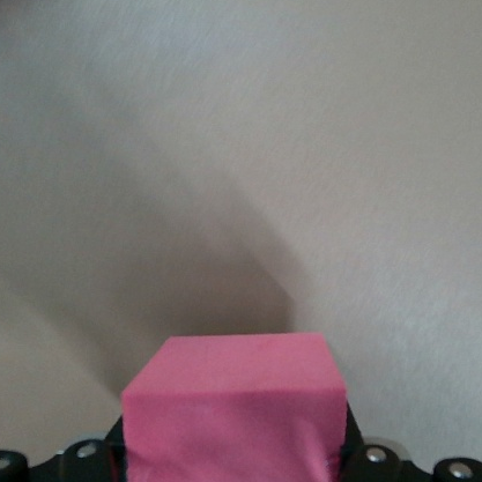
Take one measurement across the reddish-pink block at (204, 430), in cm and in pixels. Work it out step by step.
Physical size ≈ 5.7 cm
Endpoints: (124, 430), (343, 430)
Size in pixels = 343 - 124 = 219 px
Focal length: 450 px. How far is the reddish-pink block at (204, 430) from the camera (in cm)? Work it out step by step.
Distance = focal length * physical size / size in pixels = 450 * 5.7 / 219 = 11.7 cm
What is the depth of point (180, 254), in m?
0.185
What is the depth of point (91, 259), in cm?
18.3
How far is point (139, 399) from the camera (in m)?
0.114
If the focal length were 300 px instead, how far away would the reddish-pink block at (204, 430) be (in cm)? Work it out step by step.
Distance = focal length * physical size / size in pixels = 300 * 5.7 / 219 = 7.8 cm
